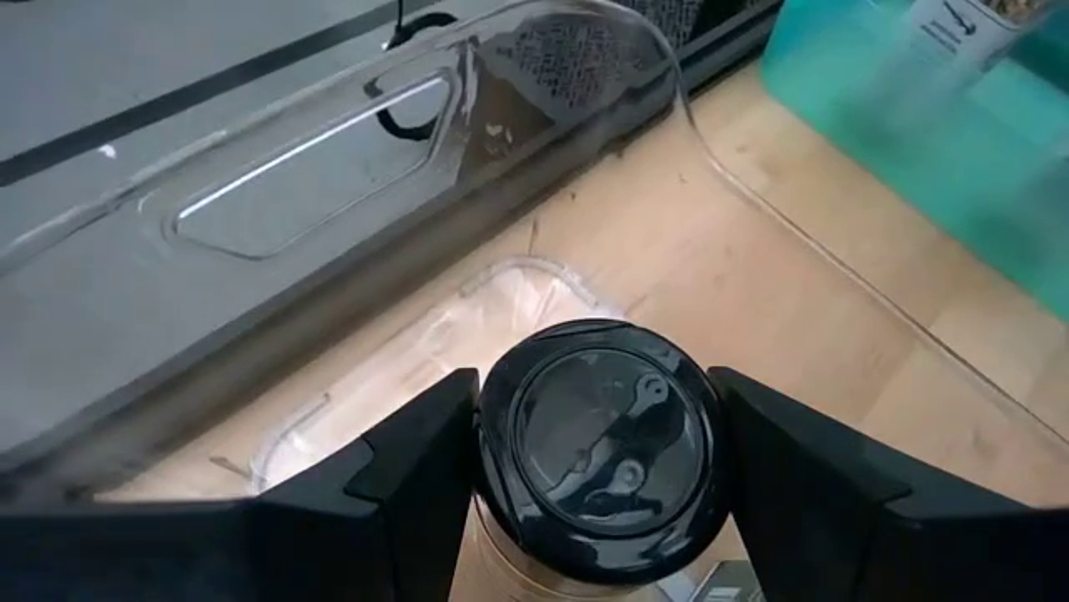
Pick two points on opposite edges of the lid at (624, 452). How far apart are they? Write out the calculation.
Actual size: about 3.8 cm
Edges: (481, 452), (727, 452)
Size in pixels = 727 - 481 = 246 px
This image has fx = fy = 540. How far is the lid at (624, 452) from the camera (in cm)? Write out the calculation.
Depth = focal length * actual size / size in pixels = 540 * 3.8 / 246 = 8.3 cm
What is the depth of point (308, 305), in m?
0.18
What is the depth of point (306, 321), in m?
0.18
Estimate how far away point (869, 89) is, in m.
0.26
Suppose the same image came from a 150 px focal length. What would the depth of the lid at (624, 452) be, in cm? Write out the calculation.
Depth = focal length * actual size / size in pixels = 150 * 3.8 / 246 = 2.3 cm
